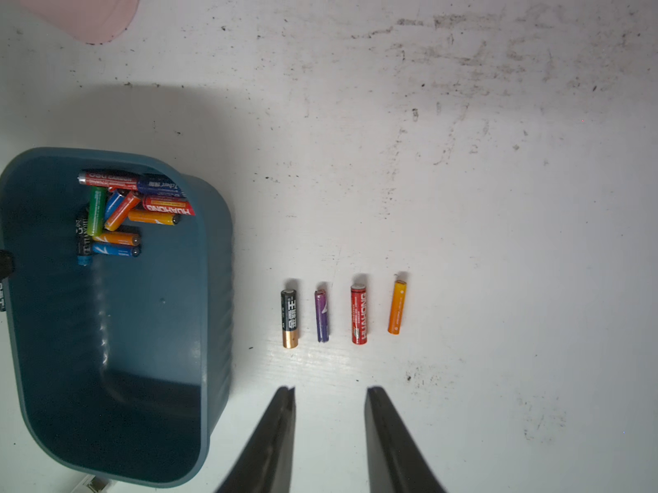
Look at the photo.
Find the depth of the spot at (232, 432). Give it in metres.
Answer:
0.283 m
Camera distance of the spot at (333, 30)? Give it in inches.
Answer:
8.4 in
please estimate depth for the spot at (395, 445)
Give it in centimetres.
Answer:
6.7 cm
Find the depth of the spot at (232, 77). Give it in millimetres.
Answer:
225 mm
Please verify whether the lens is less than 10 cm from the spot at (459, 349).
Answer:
no
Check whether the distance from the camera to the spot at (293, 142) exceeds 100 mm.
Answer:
yes
